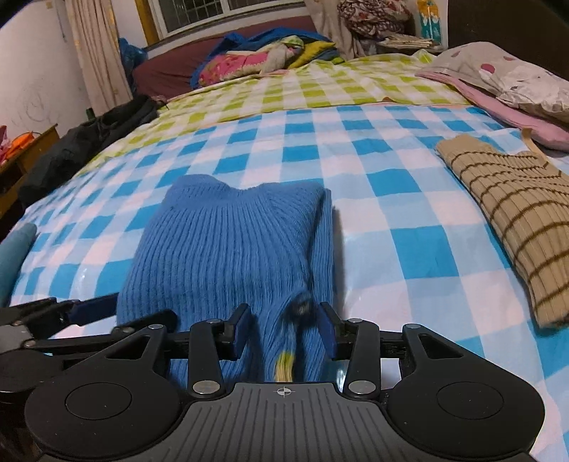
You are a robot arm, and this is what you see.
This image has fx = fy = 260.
Between point [445, 225] and point [290, 296], the more distant from the lens is point [445, 225].
Point [135, 65] lies at roughly one hundred sixty-eight centimetres from the camera.
In this image, point [456, 327] is behind point [265, 373] by roughly four centimetres.
The distance from the camera to point [195, 37] comes out to one hundred sixty-two centimetres.
